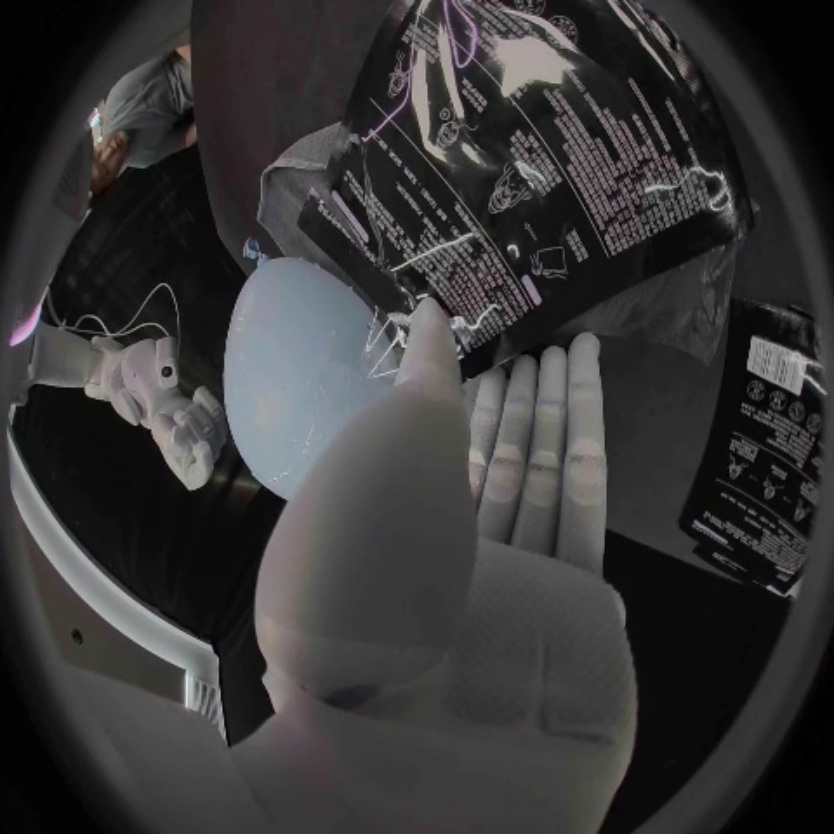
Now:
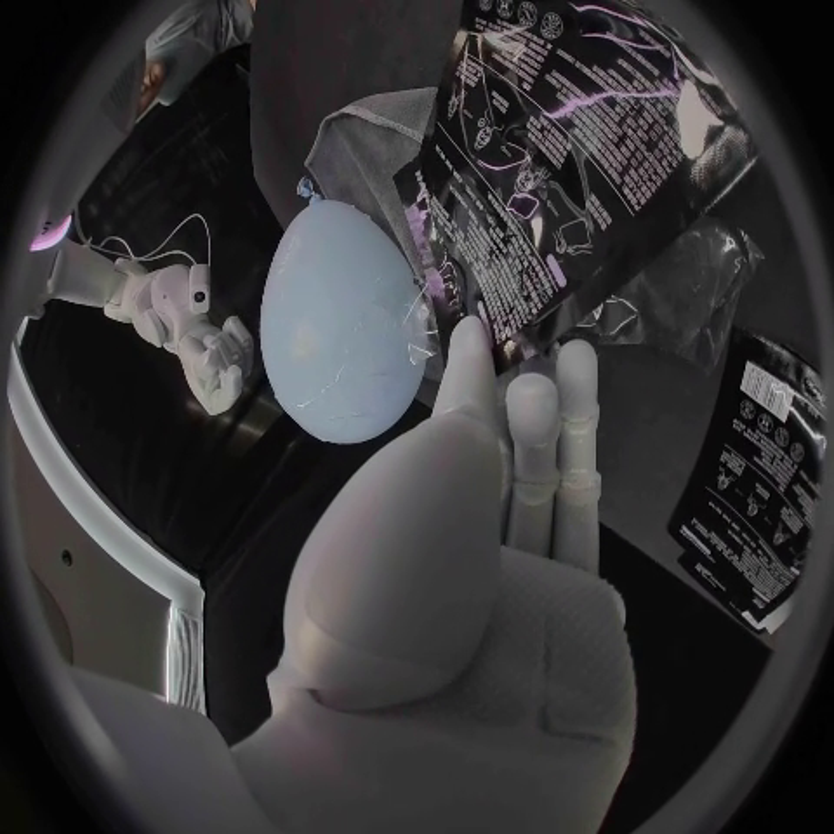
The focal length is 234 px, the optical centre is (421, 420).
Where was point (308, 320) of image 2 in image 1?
[268, 388]
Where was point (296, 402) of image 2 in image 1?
[271, 474]
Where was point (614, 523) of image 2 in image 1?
[621, 528]
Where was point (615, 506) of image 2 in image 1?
[621, 511]
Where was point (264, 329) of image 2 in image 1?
[229, 398]
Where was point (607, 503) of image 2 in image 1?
[613, 509]
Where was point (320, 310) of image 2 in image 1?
[278, 375]
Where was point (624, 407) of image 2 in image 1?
[616, 414]
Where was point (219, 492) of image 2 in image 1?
[221, 555]
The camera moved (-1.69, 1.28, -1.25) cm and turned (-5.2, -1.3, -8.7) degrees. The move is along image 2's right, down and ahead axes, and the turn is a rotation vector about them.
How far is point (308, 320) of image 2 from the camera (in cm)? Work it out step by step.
In image 1: (268, 388)
Lens distortion: too large to triangulate
Depth ~ 16.3 cm
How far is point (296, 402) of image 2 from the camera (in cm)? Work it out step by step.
In image 1: (271, 474)
Lens distortion: too large to triangulate
Depth ~ 19.4 cm
